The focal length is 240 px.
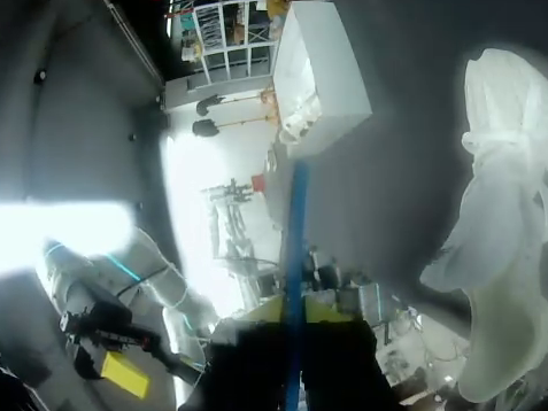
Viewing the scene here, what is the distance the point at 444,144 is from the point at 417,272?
22.0cm

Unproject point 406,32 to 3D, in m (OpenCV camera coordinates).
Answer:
(0.175, -0.242, 0.235)

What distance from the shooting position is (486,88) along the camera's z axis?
11.7 cm

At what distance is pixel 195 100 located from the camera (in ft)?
15.11

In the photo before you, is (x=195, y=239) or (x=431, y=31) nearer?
(x=431, y=31)

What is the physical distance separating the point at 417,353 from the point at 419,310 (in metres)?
1.79

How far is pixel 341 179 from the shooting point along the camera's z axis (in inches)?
24.31

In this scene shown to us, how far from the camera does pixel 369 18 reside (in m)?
0.30

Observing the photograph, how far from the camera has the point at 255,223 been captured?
455.2cm

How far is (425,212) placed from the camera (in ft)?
1.00

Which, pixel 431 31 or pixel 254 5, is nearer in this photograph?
pixel 431 31

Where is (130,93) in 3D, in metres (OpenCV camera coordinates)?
(-2.548, -1.932, 3.370)

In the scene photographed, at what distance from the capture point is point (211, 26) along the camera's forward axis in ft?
9.24

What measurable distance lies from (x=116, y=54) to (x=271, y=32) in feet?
8.10

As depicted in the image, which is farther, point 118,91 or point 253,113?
point 253,113

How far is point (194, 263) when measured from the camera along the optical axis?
451.0 cm

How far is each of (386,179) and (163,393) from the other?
168.19 inches

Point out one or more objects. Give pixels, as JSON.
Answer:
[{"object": "insole", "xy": [295, 241]}, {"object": "shoe", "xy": [517, 218]}]
